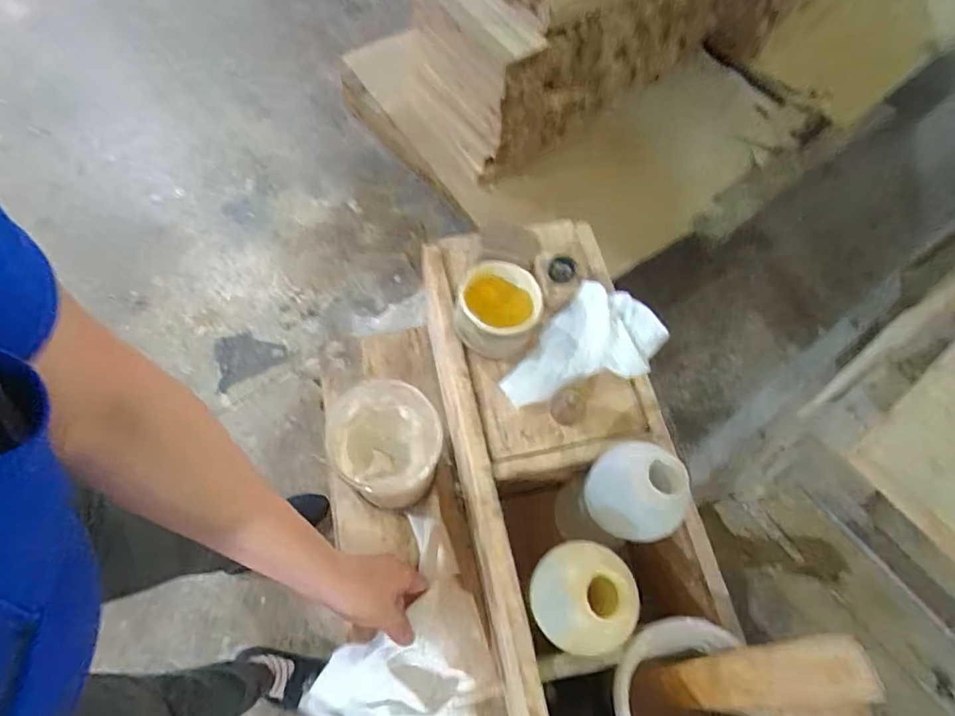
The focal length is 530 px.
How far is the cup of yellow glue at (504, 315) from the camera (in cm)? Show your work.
Opposite edges: (497, 260), (497, 359)
Real size ≈ 9.7 cm
Apparent size = 359 - 260 = 99 px
Depth = focal length × real size / apparent size = 530 × 9.7 / 99 = 51.9 cm
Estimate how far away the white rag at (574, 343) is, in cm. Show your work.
Opposite edges: (618, 291), (524, 407)
Real size ≈ 14.5 cm
Apparent size = √((618 - 524)² + (407 - 291)²) = 149 px
Depth = focal length × real size / apparent size = 530 × 14.5 / 149 = 51.6 cm
